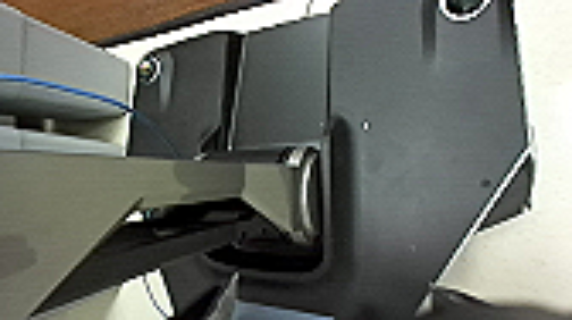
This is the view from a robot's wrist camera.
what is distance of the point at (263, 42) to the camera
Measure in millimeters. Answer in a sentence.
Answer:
The camera sees the point at (263, 42) at a depth of 559 millimeters.
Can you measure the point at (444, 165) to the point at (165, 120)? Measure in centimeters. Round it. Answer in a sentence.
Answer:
The point at (444, 165) and the point at (165, 120) sit about 47 centimeters from each other.
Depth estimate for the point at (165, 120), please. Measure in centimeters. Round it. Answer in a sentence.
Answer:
The point at (165, 120) has a depth from the camera of 58 centimeters.
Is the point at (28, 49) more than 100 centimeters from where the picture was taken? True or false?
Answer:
false
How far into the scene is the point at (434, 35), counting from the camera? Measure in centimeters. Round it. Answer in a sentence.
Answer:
The point at (434, 35) appears at a camera distance of 40 centimeters.
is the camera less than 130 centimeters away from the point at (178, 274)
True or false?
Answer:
true
